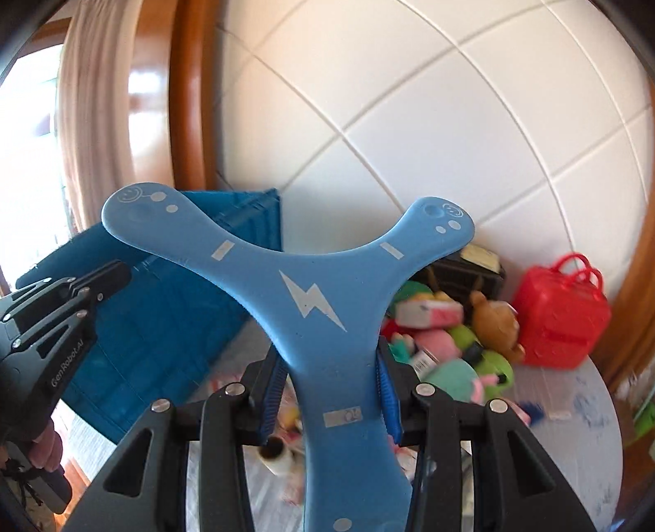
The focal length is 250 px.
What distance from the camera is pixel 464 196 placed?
0.59 m

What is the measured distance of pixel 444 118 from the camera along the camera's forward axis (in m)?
0.51

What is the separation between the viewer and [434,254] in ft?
0.49

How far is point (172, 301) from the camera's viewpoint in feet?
0.96

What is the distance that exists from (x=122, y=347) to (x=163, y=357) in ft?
0.24

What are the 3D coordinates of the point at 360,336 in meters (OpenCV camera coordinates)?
(0.015, 0.031, 0.109)

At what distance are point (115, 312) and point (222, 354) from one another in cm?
34.2

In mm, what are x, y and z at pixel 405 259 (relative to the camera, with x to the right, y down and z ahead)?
(46, -4, 146)

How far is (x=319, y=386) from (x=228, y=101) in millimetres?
904

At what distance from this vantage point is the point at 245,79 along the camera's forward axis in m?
0.62

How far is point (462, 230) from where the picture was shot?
0.559ft

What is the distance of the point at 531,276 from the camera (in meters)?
0.45

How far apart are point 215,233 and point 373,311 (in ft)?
0.31

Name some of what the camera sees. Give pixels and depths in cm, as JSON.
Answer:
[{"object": "blue boomerang", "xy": [312, 303], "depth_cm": 11.7}]

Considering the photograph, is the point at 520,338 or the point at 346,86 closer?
the point at 520,338

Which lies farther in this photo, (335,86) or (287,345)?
(335,86)

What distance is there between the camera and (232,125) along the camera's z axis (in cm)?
71.6

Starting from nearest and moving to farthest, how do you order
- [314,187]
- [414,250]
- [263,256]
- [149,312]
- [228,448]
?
[228,448]
[263,256]
[414,250]
[149,312]
[314,187]
